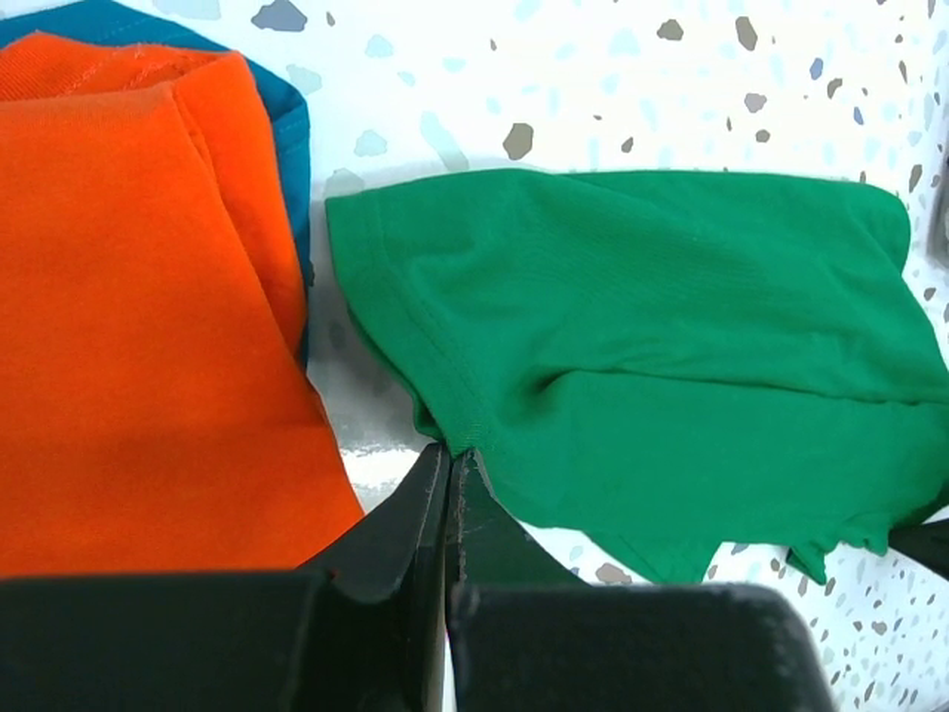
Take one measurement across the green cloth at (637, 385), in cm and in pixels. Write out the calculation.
True span ≈ 22.3 cm
Edge pixels: (637, 172), (637, 570)
Span in the image = 570 - 172 = 398 px
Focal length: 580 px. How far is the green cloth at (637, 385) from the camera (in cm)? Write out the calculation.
Distance from the camera = focal length × true span / span in the image = 580 × 22.3 / 398 = 32.5 cm
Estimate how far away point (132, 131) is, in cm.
14.7
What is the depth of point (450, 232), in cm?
23.4
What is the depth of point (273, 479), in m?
0.189
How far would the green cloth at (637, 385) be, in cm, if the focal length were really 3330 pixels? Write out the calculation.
Distance from the camera = focal length × true span / span in the image = 3330 × 22.3 / 398 = 186.6 cm
